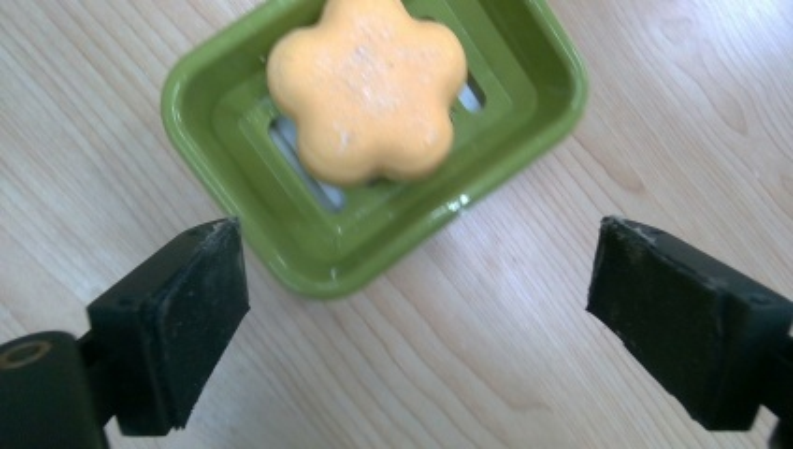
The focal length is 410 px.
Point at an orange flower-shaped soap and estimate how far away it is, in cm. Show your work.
Pixel: (367, 88)
Endpoints: (270, 92), (459, 92)
Span in pixels = 459 - 270 = 189 px
Actual span: about 5.6 cm
Distance = focal length * actual span / span in pixels = 410 * 5.6 / 189 = 12.1 cm
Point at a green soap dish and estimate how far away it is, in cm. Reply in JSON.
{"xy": [562, 103], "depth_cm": 12.6}
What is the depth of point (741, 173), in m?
0.184
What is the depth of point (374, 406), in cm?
17.1
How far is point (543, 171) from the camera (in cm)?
17.5
